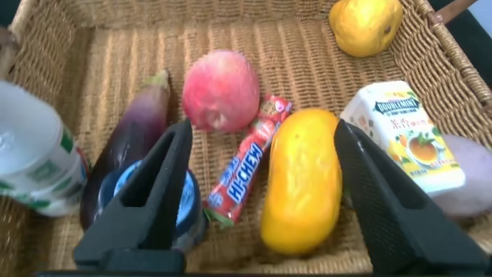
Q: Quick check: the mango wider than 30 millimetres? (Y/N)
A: Y
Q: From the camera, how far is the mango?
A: 178 millimetres
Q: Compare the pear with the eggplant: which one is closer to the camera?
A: the eggplant
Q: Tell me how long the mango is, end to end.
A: 114 millimetres
